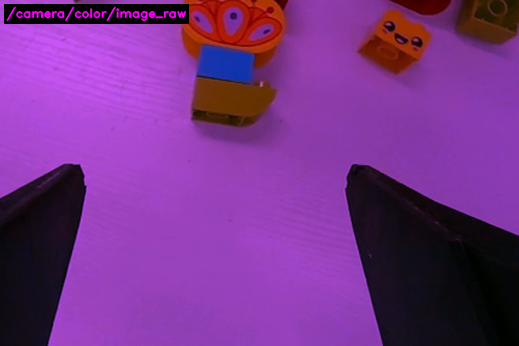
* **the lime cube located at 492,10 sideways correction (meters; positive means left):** -0.184
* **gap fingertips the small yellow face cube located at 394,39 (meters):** 0.182
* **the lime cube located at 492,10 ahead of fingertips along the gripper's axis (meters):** 0.172
